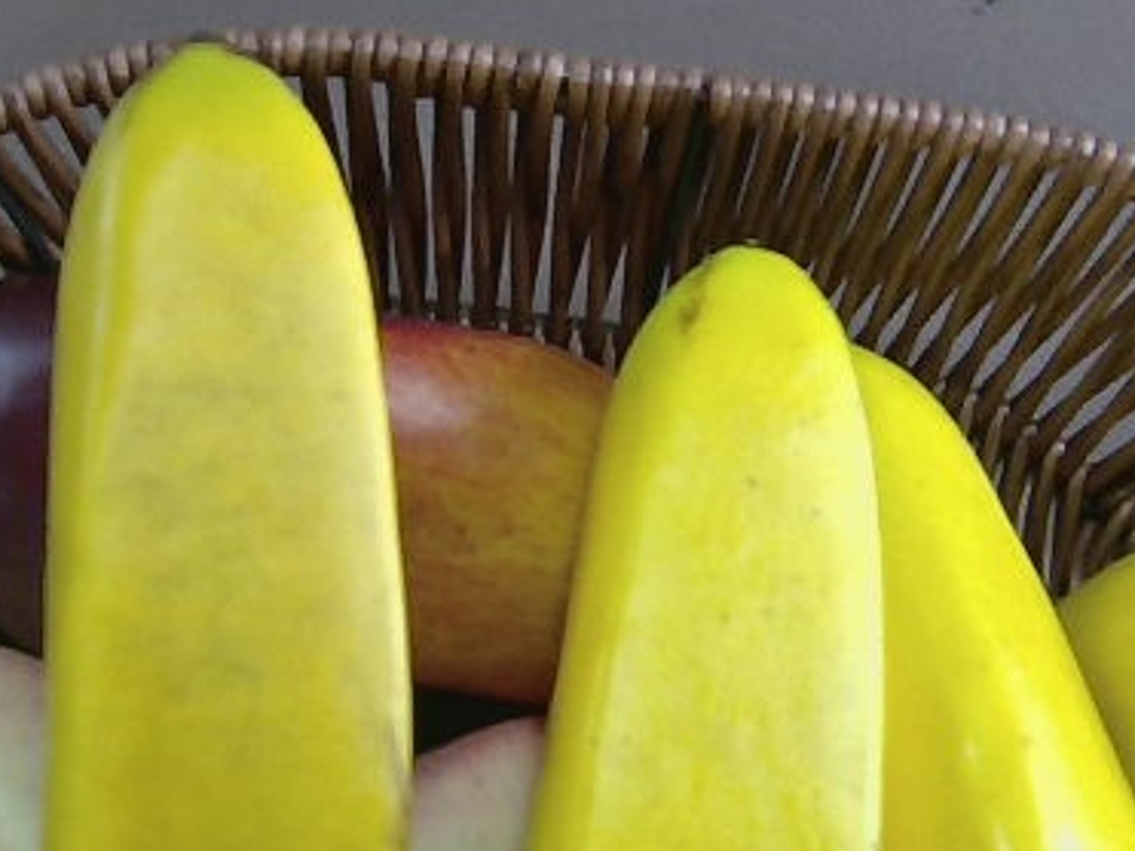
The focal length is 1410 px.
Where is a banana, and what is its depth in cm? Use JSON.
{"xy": [227, 632], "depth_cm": 14.5}
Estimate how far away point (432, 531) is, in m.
0.18
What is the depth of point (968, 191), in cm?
21.1
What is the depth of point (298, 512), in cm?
14.7
